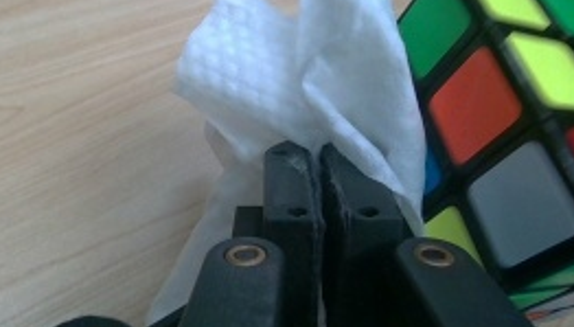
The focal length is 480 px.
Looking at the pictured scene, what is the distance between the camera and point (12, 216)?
0.487 feet

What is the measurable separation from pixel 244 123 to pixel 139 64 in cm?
10.9

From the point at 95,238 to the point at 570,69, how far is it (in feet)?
0.450

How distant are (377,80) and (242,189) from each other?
0.043 meters

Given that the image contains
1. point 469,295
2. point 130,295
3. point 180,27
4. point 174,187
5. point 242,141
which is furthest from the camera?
point 180,27

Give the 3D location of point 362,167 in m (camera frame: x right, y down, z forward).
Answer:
(0.014, 0.001, 0.089)

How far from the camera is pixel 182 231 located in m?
0.162

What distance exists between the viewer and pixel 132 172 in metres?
0.169

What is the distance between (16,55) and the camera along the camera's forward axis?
182mm

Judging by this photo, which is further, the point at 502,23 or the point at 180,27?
the point at 180,27

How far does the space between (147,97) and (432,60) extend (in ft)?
0.429

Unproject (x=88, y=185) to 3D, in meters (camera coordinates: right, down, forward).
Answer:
(-0.069, 0.008, 0.162)

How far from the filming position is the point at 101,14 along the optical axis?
0.207m

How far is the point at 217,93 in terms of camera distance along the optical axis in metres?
0.105

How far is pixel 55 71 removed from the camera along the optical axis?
18.3cm

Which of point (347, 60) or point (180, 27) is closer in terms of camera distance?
point (347, 60)

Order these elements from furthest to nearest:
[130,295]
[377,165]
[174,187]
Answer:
[174,187] → [130,295] → [377,165]

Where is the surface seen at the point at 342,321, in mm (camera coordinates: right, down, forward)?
(9, 26, 78)

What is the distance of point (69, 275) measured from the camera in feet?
0.471

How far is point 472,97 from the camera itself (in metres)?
0.079

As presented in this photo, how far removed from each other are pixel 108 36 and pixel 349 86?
149mm

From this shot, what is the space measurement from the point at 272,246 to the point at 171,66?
147 millimetres

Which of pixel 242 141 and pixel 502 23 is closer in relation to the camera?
pixel 502 23
